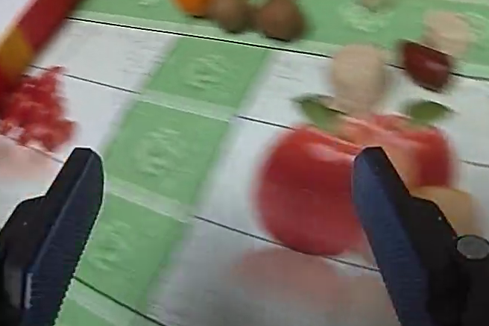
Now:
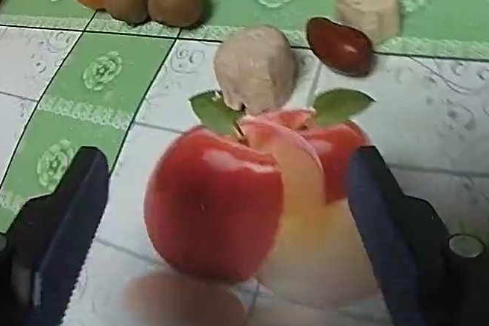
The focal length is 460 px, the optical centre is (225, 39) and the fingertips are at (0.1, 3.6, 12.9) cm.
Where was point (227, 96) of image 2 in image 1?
[331, 99]
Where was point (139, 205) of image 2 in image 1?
[244, 188]
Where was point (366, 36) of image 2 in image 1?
[448, 59]
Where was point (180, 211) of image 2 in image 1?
[286, 193]
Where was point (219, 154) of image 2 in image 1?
[323, 147]
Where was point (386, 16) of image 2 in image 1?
[462, 45]
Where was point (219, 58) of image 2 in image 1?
[335, 68]
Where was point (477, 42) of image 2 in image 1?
out of view
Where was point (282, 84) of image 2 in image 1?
[375, 94]
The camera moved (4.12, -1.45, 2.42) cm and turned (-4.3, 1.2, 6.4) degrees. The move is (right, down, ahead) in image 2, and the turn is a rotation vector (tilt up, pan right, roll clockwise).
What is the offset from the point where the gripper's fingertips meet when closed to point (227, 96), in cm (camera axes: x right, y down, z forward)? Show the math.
Same point in image 1: (331, 99)
Lens distortion: small
Without the rotation = (331, 99) rotated by (4.3, -1.2, -6.4) degrees = (324, 53)
Disparity in x = 324 − 227 = 97 px
Pixels from centre = 324 − 225 = 99 px
Depth = (focal length × move right − pixels from centre × move ahead) ÷ disparity = (460 × 4.12 − 99 × 2.42) ÷ 97 = (1895.2 − 239.58) ÷ 97 = 1655.62 ÷ 97 = 17.1 cm
Right of the camera = (x − centre x) × depth ÷ focal length = (227 − 225) × 17.1 ÷ 460 = 0.1 cm
Down from the camera = (y − centre y) × depth ÷ focal length = (96 − 39) × 17.1 ÷ 460 = 2.1 cm
Offset = (right, down, depth) − fingertips = (0.1, 2.1, 17.1) − (0.1, 3.6, 12.9) = (0.0, -1.5, 4.2) cm
Is that point where the fingertips would close? no
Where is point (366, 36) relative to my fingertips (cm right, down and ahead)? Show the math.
Same point in image 1: (448, 59)
Lens distortion: too large to triangulate
Estimated depth ≈ 15.4 cm
Right of the camera ≈ 4.9 cm
Down from the camera ≈ -0.1 cm
Offset = (right, down, depth) − fingertips = (4.9, -0.1, 15.4) − (0.1, 3.6, 12.9) = (4.8, -3.7, 2.5) cm
Is that point where the fingertips would close? no
